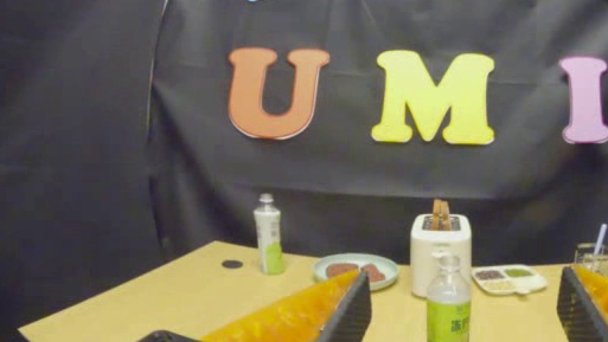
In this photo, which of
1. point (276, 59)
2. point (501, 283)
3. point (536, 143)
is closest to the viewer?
point (501, 283)

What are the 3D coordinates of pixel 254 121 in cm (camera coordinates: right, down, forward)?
(-15.0, -15.6, 110.5)

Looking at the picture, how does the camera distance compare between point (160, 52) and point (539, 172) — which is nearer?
point (539, 172)

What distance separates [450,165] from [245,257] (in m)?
0.62

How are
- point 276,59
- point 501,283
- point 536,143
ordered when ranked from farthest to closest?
point 276,59, point 536,143, point 501,283

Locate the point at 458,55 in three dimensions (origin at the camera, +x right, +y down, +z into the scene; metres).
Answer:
(0.412, -0.370, 0.946)

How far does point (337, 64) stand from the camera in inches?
40.99

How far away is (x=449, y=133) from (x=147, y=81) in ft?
3.14

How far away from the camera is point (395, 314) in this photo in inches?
25.95

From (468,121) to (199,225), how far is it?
2.914ft

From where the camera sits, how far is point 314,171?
1060 millimetres

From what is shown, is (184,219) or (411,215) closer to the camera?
(411,215)

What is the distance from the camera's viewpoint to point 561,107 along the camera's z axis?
2.805 ft

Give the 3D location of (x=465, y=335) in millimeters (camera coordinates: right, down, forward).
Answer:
(193, 270, 453)

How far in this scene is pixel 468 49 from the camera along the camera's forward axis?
937mm

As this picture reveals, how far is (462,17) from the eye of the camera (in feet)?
3.08

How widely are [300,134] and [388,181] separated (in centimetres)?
28.4

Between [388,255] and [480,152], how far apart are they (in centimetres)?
41.3

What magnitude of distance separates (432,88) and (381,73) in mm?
149

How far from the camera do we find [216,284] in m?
0.78

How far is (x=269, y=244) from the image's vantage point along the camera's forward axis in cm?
87.1

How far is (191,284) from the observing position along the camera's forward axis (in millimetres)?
771

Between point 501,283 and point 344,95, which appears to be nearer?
point 501,283
